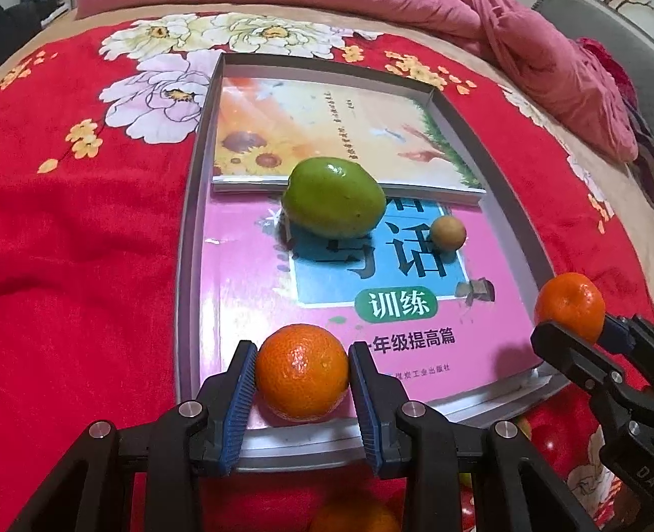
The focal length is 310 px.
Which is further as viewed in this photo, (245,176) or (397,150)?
(397,150)

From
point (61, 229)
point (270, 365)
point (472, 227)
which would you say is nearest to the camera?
point (270, 365)

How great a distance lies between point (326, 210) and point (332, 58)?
0.858 feet

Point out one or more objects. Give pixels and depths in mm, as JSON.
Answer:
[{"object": "tray", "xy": [187, 247], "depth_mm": 128}]

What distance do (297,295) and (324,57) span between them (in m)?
0.29

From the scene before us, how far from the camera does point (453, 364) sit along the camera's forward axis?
0.15 metres

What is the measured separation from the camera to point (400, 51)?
353mm

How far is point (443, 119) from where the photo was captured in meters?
0.27

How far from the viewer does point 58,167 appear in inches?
5.70

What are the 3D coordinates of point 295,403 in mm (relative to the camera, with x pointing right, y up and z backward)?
(-11, -48, -101)

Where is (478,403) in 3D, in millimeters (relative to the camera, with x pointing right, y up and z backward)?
(86, -76, -147)

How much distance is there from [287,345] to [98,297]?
109mm

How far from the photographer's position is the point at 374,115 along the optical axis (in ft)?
0.81

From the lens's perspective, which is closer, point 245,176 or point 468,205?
point 245,176

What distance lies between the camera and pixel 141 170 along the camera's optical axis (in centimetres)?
16.4

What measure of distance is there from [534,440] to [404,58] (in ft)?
1.43

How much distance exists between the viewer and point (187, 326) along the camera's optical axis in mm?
116

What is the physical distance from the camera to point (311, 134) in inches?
8.26
